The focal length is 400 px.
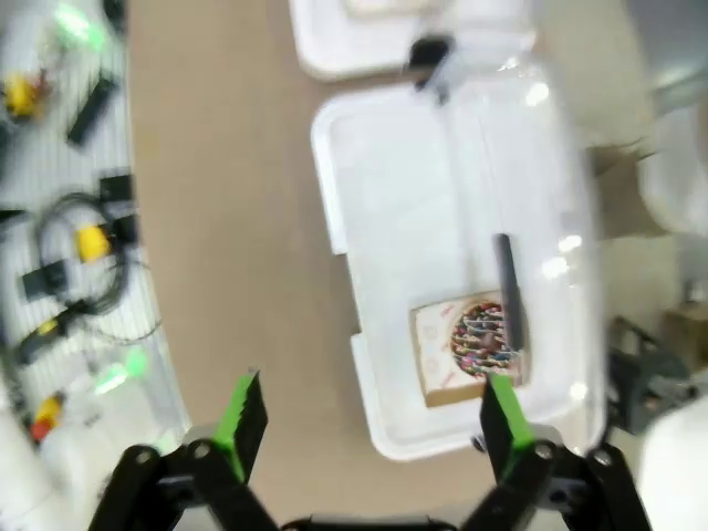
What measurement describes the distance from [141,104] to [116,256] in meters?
0.281

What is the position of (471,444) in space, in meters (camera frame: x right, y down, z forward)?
(0.154, 0.224, 0.485)

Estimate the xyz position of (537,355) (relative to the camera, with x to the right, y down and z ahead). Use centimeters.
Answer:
(24.2, 10.8, 49.0)

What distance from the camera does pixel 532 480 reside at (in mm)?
85

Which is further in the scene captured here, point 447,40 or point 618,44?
point 618,44

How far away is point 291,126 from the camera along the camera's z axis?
1.544ft

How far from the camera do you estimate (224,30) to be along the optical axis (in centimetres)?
45.5

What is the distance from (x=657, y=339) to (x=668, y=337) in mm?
24

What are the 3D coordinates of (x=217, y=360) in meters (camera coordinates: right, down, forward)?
(-0.181, 0.112, 0.500)

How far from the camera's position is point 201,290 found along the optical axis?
19.36 inches

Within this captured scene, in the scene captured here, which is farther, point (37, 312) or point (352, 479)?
point (37, 312)

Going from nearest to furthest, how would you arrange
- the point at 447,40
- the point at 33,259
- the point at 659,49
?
the point at 447,40
the point at 659,49
the point at 33,259

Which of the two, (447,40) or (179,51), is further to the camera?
(179,51)

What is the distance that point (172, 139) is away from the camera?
1.550 ft

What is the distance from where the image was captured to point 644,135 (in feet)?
1.555

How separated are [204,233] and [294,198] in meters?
0.125

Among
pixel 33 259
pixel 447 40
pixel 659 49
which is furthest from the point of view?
pixel 33 259

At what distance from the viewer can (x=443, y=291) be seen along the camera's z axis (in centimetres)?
48.6

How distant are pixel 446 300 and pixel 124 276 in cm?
53.7

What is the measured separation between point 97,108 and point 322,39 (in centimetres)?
46.0

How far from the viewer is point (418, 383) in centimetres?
49.3

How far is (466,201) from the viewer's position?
0.474 meters

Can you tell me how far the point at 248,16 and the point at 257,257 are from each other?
331 millimetres
